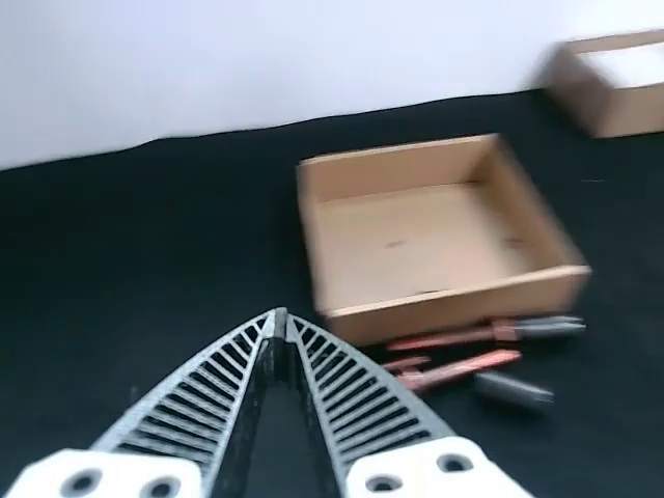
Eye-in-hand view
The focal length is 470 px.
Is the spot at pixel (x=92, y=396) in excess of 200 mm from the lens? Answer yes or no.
yes

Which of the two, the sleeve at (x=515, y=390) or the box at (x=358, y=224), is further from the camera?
the box

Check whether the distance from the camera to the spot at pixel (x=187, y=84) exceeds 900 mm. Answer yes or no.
no

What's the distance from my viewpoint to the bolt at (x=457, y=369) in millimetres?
~270 mm

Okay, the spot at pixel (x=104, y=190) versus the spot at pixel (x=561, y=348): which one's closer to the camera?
the spot at pixel (x=561, y=348)

